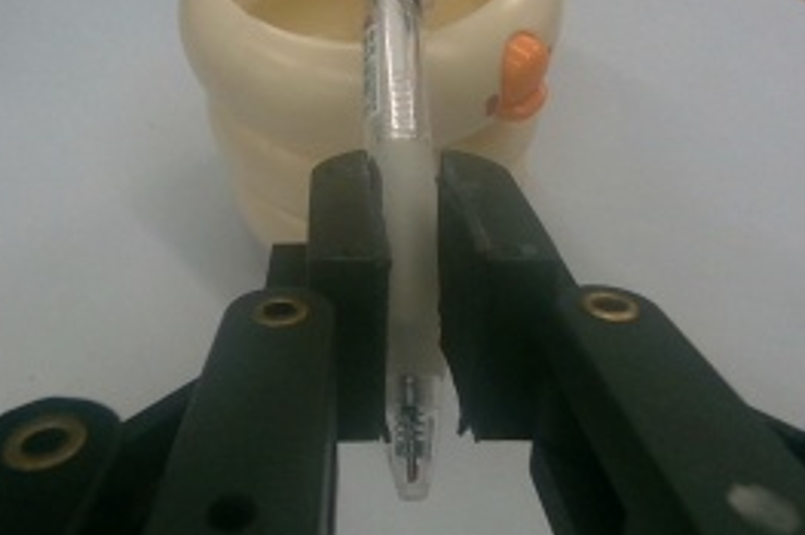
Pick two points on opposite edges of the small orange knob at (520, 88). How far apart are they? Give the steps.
Physical span ≈ 2.2 cm
Endpoints: (515, 121), (529, 30)
Span in pixels = √((529 - 515)² + (121 - 30)²) = 92 px
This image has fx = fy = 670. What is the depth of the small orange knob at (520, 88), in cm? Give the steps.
Depth = focal length · physical span / span in pixels = 670 · 2.2 / 92 = 16.0 cm
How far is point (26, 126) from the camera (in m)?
0.279
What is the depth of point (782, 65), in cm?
28.1
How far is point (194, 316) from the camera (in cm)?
22.3
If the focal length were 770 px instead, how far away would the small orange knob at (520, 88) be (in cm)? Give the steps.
Depth = focal length · physical span / span in pixels = 770 · 2.2 / 92 = 18.4 cm
